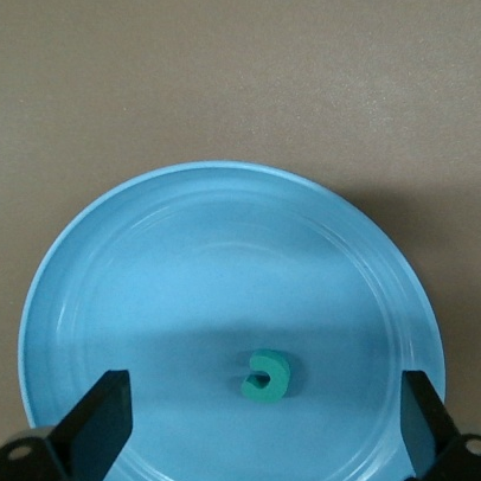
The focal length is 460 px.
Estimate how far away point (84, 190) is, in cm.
23.4
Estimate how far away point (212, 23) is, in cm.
21.9
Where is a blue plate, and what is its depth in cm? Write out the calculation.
Pixel: (201, 265)
Edges: (21, 323), (435, 323)
Apparent size = 435 - 21 = 414 px
True size ~ 19.1 cm
Distance from the camera = focal length * true size / apparent size = 460 * 19.1 / 414 = 21.2 cm
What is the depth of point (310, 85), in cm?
21.8
